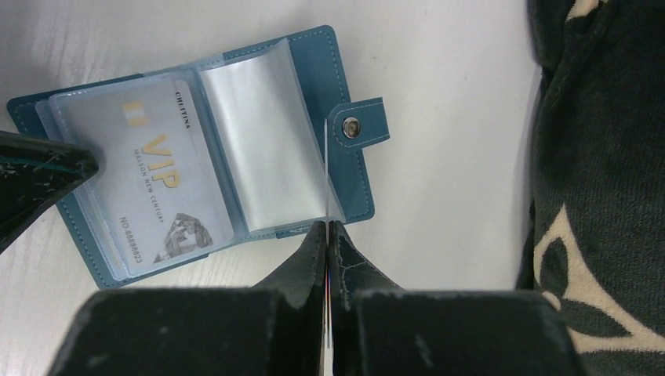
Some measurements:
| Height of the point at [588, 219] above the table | 6.2 cm |
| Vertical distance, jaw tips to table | 7.1 cm |
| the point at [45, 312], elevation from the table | 0.0 cm |
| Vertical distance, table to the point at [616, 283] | 8.4 cm |
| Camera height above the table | 20.3 cm |
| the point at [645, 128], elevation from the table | 7.7 cm |
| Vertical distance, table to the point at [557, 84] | 1.9 cm |
